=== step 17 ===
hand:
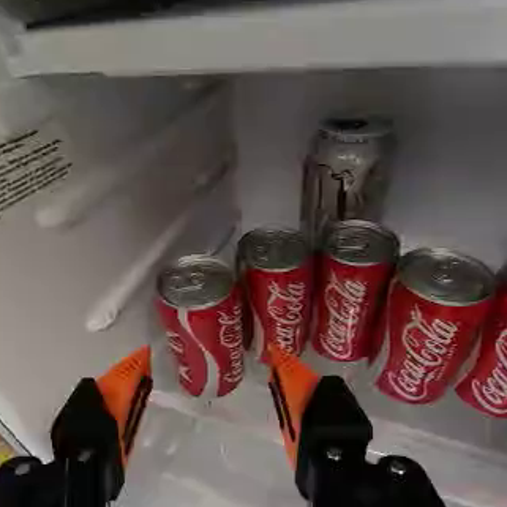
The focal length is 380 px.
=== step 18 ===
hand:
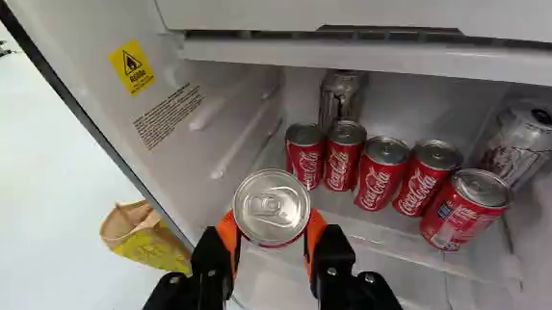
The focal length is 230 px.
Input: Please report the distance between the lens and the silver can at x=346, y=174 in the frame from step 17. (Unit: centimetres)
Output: 28.6cm
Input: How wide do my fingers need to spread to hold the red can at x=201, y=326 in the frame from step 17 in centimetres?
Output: 5.2cm
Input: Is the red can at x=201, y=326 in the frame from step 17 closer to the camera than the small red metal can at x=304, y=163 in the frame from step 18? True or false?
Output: True
